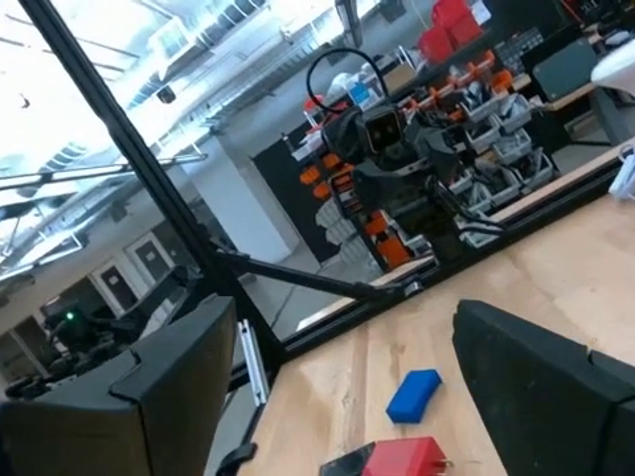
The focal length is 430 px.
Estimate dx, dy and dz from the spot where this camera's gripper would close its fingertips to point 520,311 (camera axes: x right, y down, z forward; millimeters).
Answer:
(220, 63, 372)

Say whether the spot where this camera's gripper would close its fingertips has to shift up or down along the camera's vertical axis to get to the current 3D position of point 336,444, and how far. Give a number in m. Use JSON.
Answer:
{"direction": "down", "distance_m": 0.202}

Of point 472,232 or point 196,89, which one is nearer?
point 472,232

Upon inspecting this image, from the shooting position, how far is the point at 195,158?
5100 mm

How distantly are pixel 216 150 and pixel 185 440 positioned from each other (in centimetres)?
529.7

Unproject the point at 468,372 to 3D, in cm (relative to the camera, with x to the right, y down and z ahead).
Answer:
(3.4, 3.0, 9.7)

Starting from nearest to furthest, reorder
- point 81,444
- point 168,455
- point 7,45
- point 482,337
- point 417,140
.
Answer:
point 81,444 → point 168,455 → point 482,337 → point 417,140 → point 7,45

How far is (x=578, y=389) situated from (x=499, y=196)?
2.289 metres

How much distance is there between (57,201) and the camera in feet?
14.757

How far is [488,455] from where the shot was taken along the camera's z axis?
1.077 ft

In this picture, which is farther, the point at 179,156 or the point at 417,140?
the point at 179,156

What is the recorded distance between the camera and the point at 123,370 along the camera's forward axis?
0.212 feet

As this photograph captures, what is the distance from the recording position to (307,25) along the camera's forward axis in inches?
174.52

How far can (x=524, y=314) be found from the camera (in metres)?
0.473

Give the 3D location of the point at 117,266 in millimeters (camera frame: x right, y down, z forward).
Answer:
(-2223, 316, 4613)

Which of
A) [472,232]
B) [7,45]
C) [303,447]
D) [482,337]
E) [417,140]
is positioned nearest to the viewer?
[482,337]

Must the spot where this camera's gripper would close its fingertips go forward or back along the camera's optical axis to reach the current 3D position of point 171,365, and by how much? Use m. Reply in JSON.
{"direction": "back", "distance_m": 0.043}

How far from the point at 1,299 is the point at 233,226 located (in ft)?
8.444

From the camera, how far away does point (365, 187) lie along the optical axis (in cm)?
51.0

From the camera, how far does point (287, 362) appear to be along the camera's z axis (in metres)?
0.748

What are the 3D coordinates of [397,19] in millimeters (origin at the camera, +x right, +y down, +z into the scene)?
(853, -2345, 4583)

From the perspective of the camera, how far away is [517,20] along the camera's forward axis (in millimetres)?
4166

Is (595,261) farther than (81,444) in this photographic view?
Yes

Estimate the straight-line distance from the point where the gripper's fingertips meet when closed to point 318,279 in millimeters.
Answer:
612

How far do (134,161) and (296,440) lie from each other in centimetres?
50.6

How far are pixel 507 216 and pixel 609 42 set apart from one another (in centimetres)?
255.8

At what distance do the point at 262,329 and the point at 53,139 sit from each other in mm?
3849
